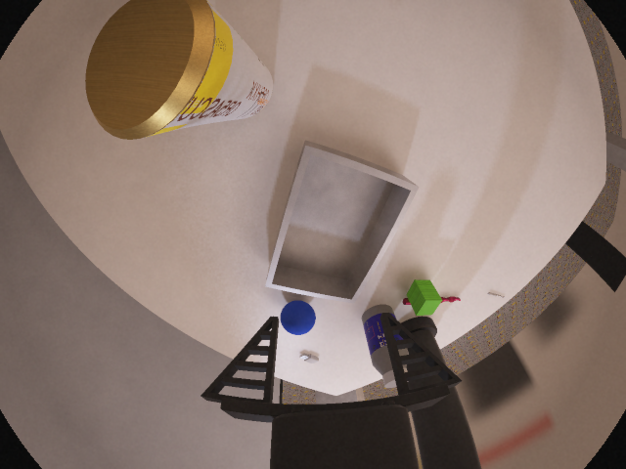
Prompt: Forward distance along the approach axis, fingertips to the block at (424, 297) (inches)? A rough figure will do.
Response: 3 inches

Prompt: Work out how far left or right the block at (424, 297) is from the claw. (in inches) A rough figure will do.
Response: right by 5 inches

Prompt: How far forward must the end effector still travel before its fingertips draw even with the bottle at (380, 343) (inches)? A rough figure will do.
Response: 2 inches

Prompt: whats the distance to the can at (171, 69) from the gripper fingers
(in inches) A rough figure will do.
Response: 5 inches

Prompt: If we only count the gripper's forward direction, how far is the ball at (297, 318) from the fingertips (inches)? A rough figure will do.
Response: 3 inches

